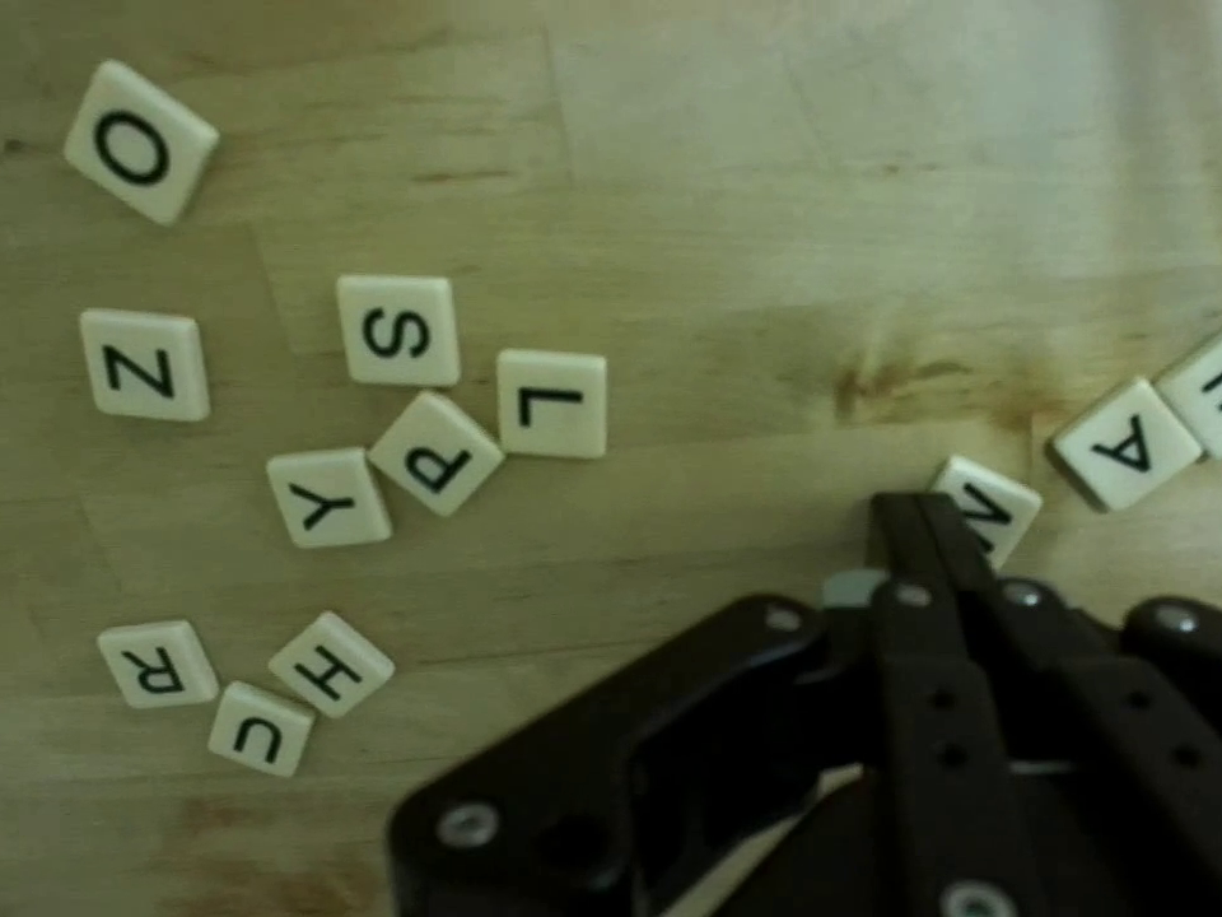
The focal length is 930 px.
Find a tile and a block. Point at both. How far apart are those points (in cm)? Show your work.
Tile: at (147, 361), depth ≈ 16.4 cm
Block: at (140, 142), depth ≈ 14.8 cm
Gap in the image plane ≈ 3.4 cm
Depth gap = 16.4 - 14.8 = 1.6 cm
Total distance = √(gap in the image plane² + depth gap²) = √(3.4² + 1.6²) = 3.8 cm
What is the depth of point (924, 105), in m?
0.144
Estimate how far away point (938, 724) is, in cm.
9.3
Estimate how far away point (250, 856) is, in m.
0.221
